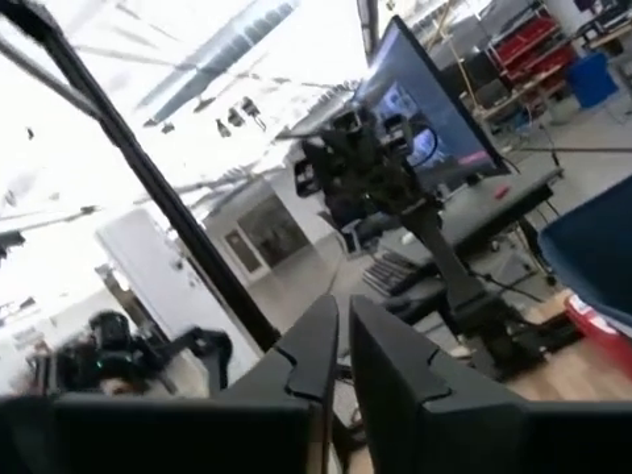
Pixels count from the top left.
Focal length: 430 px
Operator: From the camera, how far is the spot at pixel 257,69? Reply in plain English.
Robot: I'd estimate 17 ft.
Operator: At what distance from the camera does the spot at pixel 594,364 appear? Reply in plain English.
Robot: It's about 2 ft away.
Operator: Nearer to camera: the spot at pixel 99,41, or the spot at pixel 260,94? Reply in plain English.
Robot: It's the spot at pixel 99,41.
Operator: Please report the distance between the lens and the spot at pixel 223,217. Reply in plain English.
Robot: 17 ft from the camera.
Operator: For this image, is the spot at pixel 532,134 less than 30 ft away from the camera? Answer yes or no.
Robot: Yes
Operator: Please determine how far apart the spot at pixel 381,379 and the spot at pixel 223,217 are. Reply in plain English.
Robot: Around 18 ft, point to point.
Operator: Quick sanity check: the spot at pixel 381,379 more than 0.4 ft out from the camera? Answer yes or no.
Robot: No
